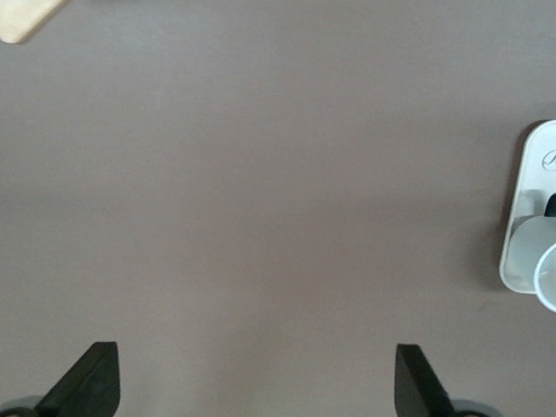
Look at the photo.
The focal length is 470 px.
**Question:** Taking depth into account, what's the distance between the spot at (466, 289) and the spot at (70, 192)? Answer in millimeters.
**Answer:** roughly 526 millimeters

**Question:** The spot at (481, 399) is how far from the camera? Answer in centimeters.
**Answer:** Its depth is about 65.6 centimeters.

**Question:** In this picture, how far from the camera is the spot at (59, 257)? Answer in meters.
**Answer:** Approximately 0.627 meters.

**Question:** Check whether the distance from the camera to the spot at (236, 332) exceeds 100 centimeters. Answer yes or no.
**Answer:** no

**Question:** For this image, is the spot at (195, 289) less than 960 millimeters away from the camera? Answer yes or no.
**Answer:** yes

